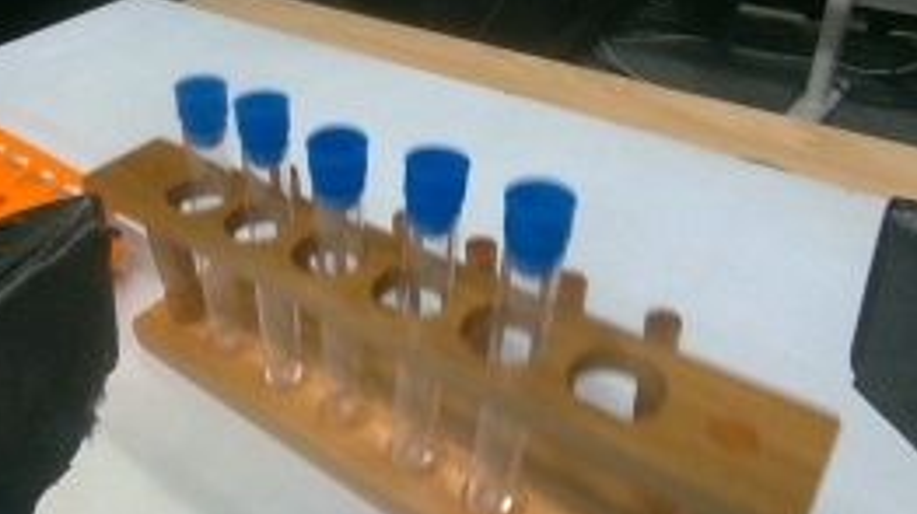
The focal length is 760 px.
* **est. distance the blue-capped test tube at [537, 201] to the blue cap at [435, 162]:** 3.0 centimeters
* **true length of the blue cap at [435, 162]:** 2.1 centimeters
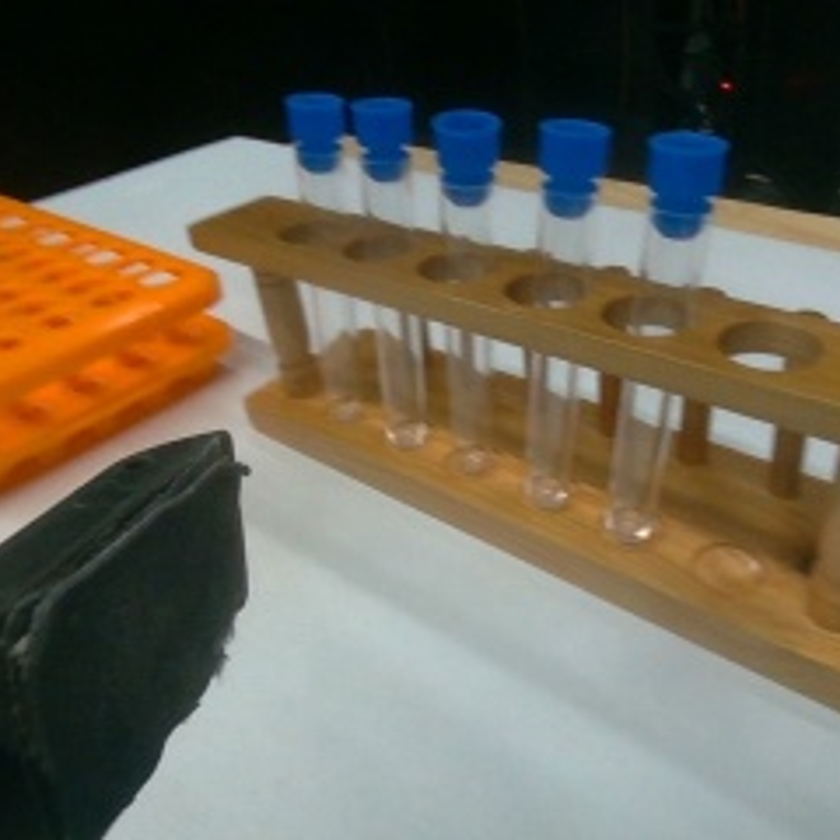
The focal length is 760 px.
* **est. distance the orange rack at [1, 330] to the blue cap at [575, 138]:** 23.8 centimeters
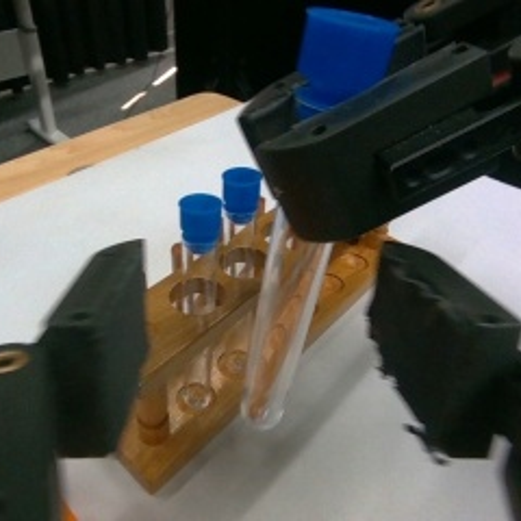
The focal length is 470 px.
* **est. distance the blue-capped test tube at [198, 205] to the blue cap at [242, 179]:** 2.5 centimeters
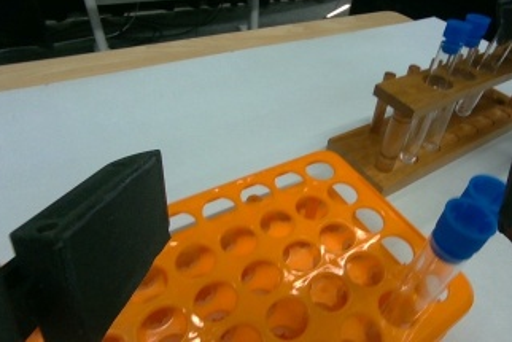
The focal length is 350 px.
* **est. distance the wooden rack at [369, 147] to the blue cap at [465, 228]:** 18.8 centimeters
